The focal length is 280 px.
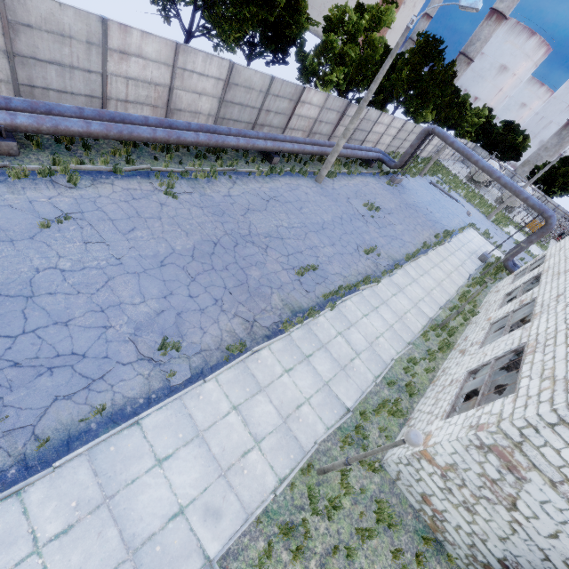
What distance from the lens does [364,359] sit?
10.5m

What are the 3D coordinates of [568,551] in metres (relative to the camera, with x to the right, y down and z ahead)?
(5.52, 5.19, 5.53)

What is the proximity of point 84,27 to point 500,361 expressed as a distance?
18335 mm

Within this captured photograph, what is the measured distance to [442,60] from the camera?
27312mm

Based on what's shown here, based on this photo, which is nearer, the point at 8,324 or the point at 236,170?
the point at 8,324

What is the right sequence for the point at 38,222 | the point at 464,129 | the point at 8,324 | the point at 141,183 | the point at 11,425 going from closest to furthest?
the point at 11,425
the point at 8,324
the point at 38,222
the point at 141,183
the point at 464,129

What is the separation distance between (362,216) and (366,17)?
75.5ft

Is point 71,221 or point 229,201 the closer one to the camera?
point 71,221

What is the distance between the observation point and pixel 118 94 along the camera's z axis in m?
12.5

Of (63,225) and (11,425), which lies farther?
(63,225)

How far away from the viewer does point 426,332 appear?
13.0 metres

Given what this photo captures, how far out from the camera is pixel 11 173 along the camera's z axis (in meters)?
8.76

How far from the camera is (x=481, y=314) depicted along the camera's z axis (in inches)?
617

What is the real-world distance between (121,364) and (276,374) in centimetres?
411

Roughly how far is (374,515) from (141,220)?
11296 mm

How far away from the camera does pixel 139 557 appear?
5031 mm

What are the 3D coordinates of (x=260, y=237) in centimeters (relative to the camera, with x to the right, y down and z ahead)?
(-103, -205, 1247)

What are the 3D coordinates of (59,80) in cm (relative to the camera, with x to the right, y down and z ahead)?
(-870, -788, 1098)

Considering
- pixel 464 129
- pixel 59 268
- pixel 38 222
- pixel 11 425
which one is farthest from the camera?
pixel 464 129

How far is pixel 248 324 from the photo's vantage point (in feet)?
30.3

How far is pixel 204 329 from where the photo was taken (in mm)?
8445

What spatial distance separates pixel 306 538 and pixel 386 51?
3780 centimetres

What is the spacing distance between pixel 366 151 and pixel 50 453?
28.2 metres
